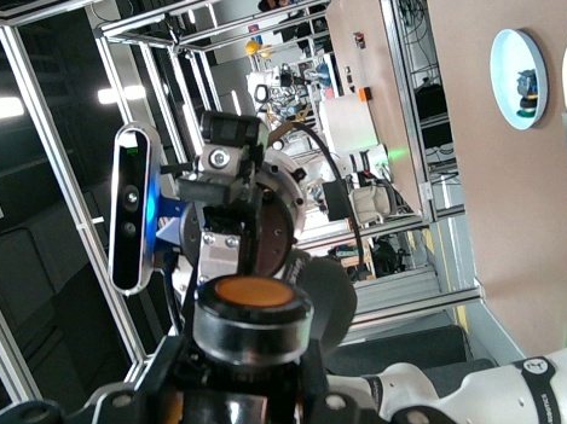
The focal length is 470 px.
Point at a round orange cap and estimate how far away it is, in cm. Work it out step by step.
Pixel: (246, 294)
Edges: (215, 291), (293, 291)
Apparent size = 293 - 215 = 78 px
Actual size ~ 2.5 cm
Depth = focal length * actual size / apparent size = 470 * 2.5 / 78 = 15.1 cm
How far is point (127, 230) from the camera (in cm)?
30.2
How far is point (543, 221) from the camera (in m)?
0.93
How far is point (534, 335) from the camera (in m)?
1.12
